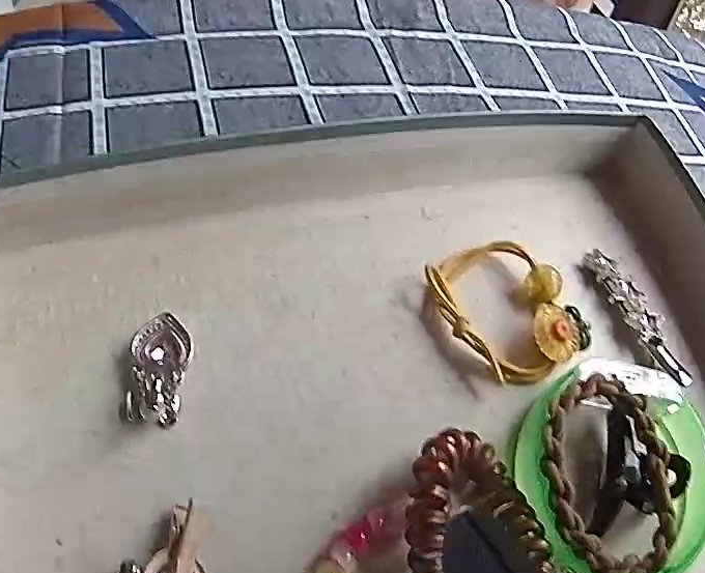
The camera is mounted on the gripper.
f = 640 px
Input: Distance of pixel [169, 220] from the lens?
(1) 31 cm
(2) 21 cm
Output: (2) 21 cm
Input: How far does pixel [482, 298] lie from the point of view of this shot?
(1) 22 cm
(2) 12 cm
Output: (1) 22 cm
Input: From this vantage point, how far off is pixel [624, 265]?
(1) 24 cm
(2) 46 cm
(3) 86 cm
(4) 162 cm
Output: (1) 24 cm
Input: Depth to pixel [214, 302], please.
(1) 20 cm
(2) 12 cm
(3) 7 cm
Output: (1) 20 cm
Input: What depth does the camera see pixel [651, 9] at?
(1) 104 cm
(2) 189 cm
Output: (1) 104 cm
Input: Would you say pixel [462, 495] is behind pixel [610, 103], depth-wise, from the camera's view?
(1) Yes
(2) No
Output: (2) No
